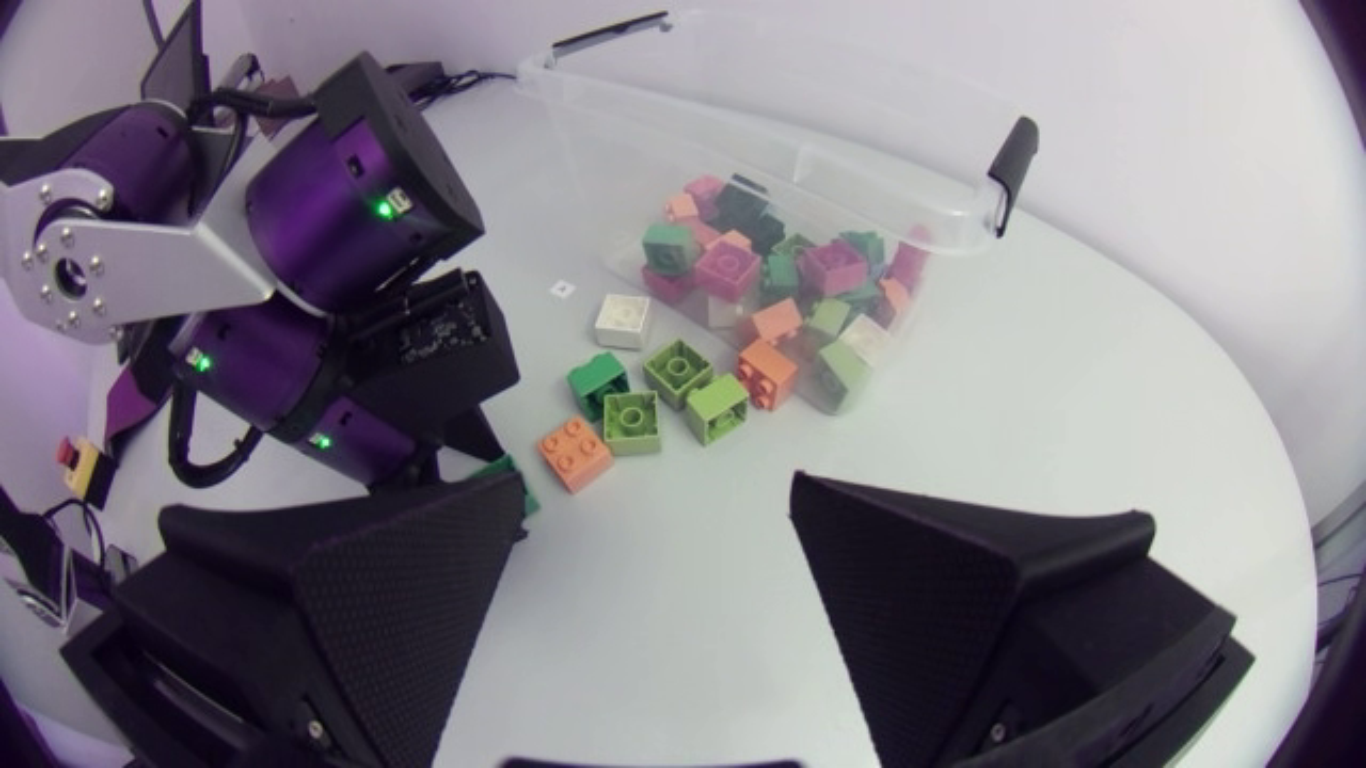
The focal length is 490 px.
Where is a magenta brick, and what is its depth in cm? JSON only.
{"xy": [728, 265], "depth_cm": 26.5}
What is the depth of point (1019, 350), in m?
0.310
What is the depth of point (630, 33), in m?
0.296
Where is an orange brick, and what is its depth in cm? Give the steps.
Pixel: (577, 455)
Endpoints: (558, 429), (595, 479)
Size in the image = √((595 - 558)² + (479 - 429)²) = 62 px
Actual size ≈ 3.6 cm
Depth = focal length · actual size / size in the image = 490 · 3.6 / 62 = 28.5 cm
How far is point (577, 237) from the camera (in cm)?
42.2
